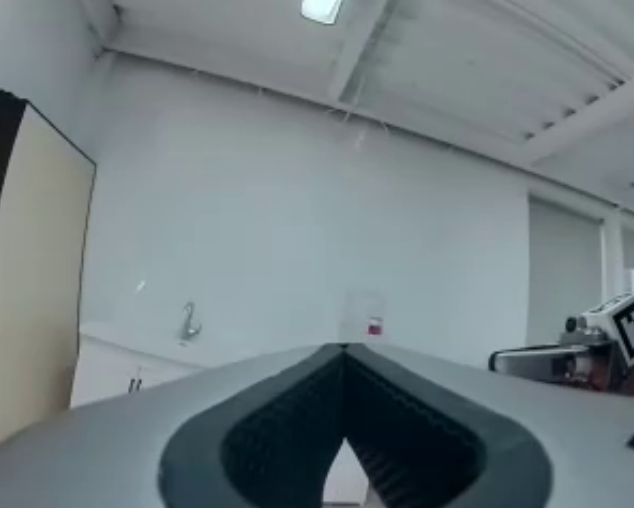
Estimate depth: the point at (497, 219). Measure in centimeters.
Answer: approx. 278 centimeters
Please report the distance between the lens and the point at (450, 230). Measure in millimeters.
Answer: approx. 2660 millimeters
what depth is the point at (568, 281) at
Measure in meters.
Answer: approx. 3.04 meters
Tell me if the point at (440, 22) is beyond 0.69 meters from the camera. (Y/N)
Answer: Y
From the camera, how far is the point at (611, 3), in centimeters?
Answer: approx. 102 centimeters
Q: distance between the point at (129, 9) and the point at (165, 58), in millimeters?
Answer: approx. 508 millimeters
